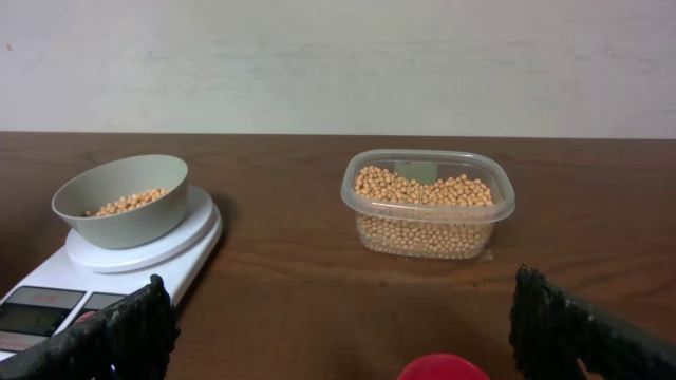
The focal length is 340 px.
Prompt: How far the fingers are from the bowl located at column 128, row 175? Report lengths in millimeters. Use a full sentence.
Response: Measured at the fingertips, my distance to the bowl located at column 128, row 175 is 365 millimeters.

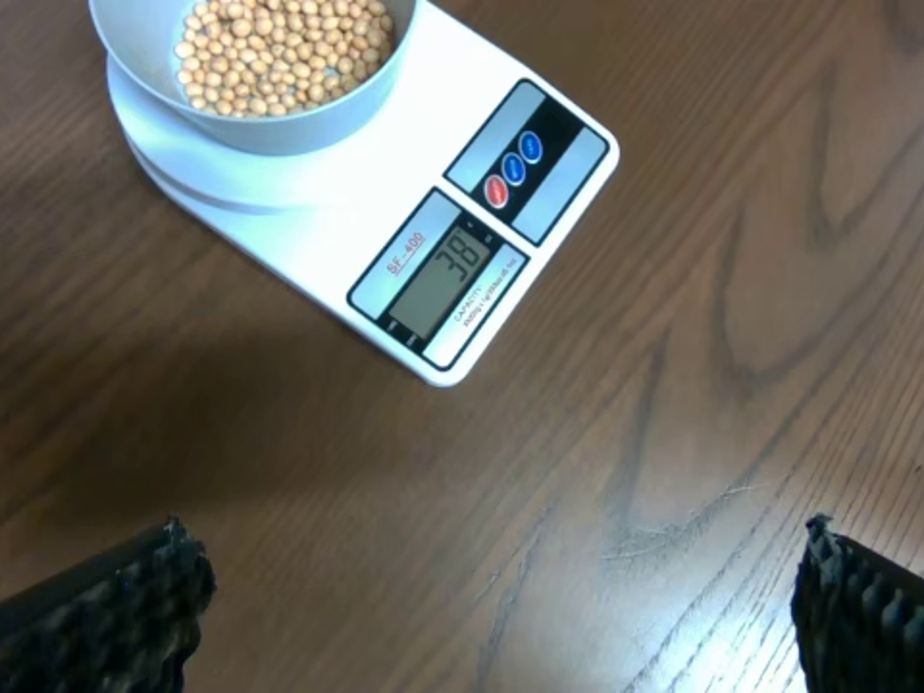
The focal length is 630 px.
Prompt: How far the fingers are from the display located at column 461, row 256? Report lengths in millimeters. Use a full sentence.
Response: Measured at the fingertips, my distance to the display located at column 461, row 256 is 203 millimeters.

